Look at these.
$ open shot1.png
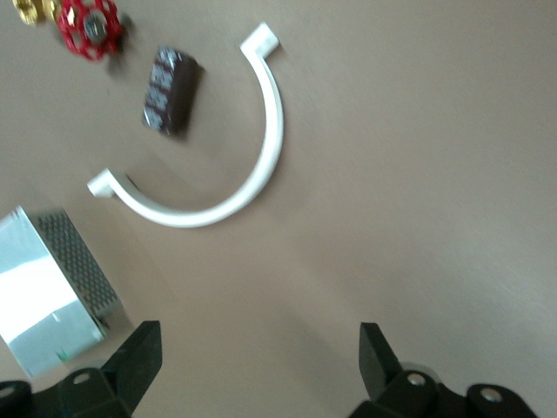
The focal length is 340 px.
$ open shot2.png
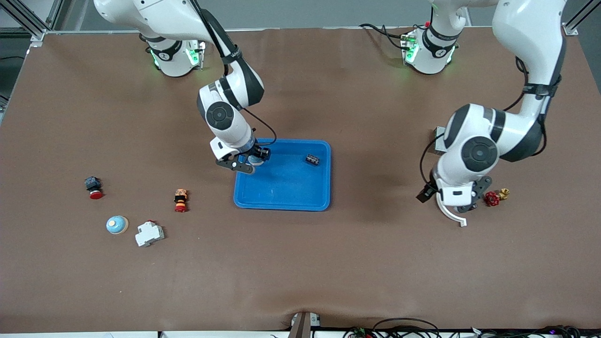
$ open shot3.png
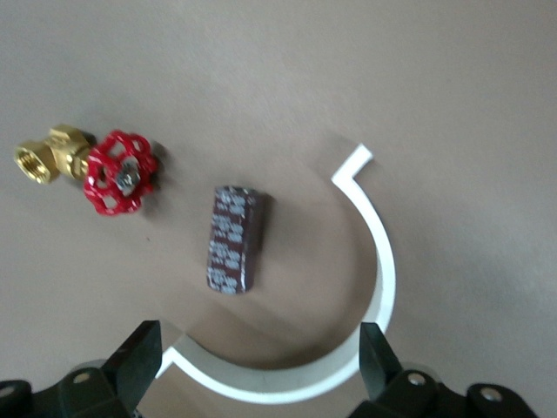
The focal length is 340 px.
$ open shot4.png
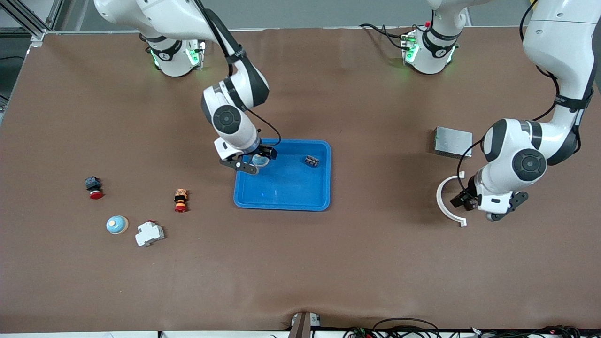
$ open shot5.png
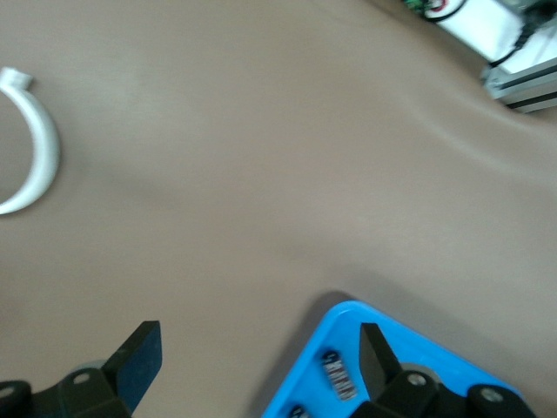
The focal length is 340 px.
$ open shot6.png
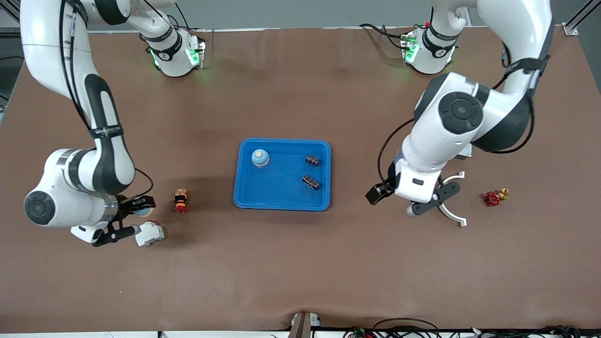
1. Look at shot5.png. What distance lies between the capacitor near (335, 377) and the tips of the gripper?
roughly 32.9 cm
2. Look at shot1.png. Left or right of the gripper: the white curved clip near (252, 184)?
left
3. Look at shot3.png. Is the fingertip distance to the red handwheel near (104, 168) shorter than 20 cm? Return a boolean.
true
